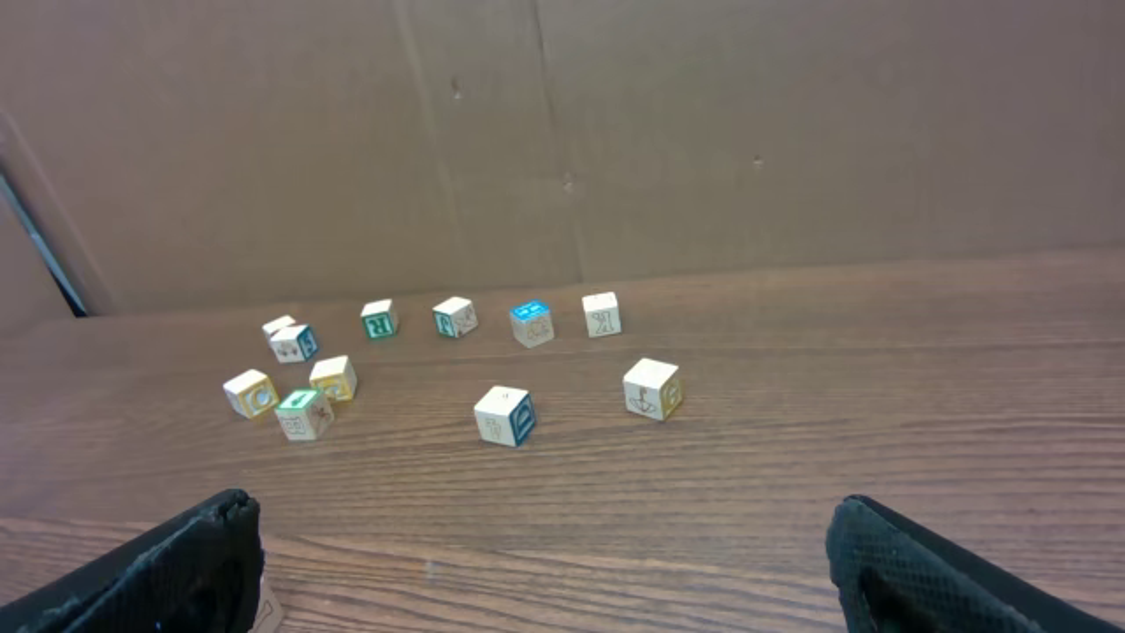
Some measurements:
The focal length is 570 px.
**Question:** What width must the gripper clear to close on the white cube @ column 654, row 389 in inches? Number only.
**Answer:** 1.7

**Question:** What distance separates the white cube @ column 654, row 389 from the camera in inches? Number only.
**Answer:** 15.5

